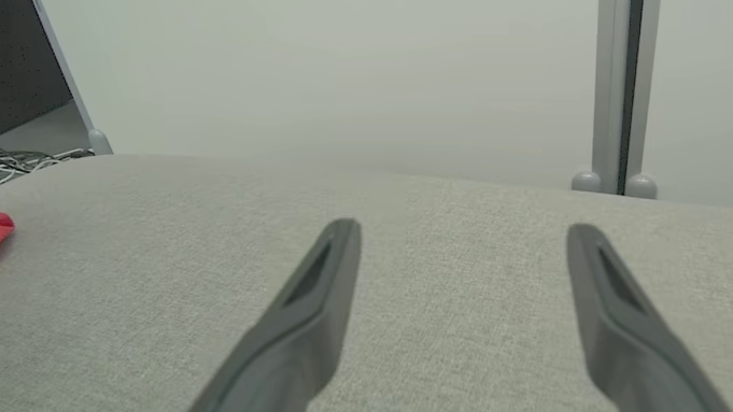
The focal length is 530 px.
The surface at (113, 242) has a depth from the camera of 0.435 meters.
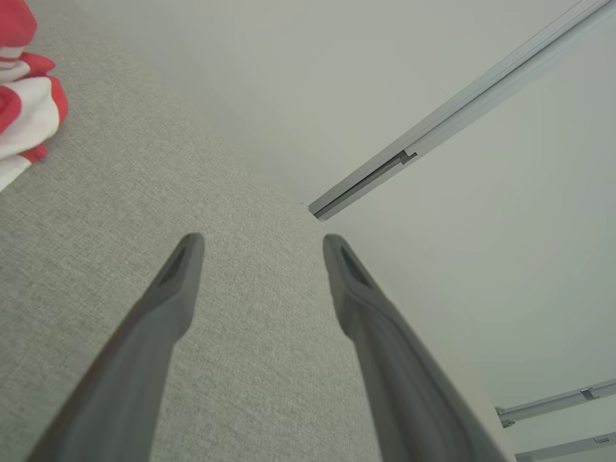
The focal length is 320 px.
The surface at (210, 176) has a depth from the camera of 0.301 meters.
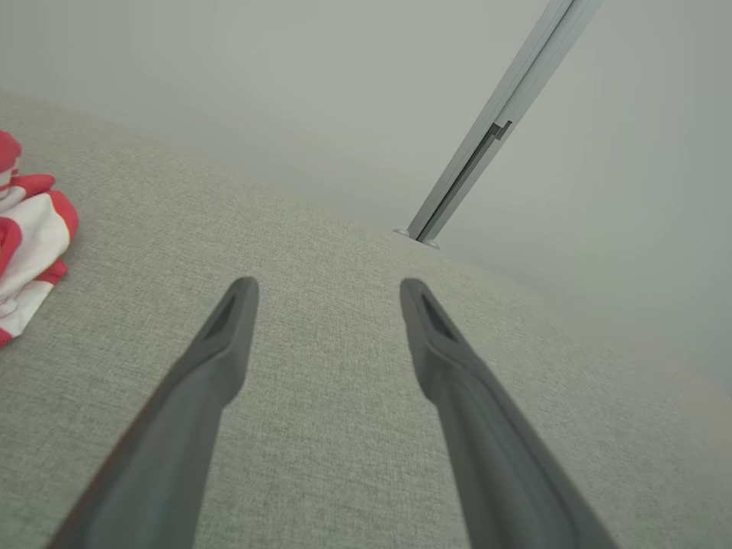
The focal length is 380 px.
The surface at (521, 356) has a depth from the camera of 0.344 meters.
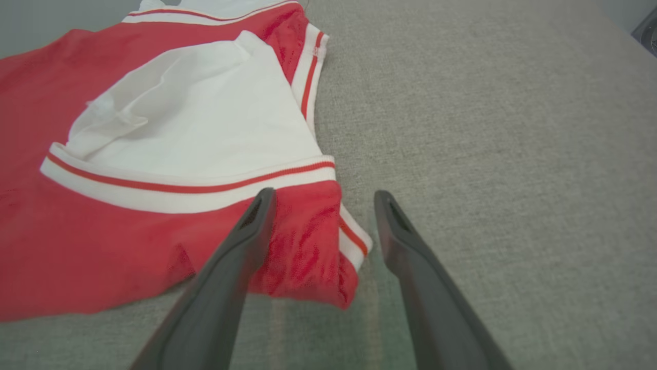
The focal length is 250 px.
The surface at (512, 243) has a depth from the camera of 0.111 meters.
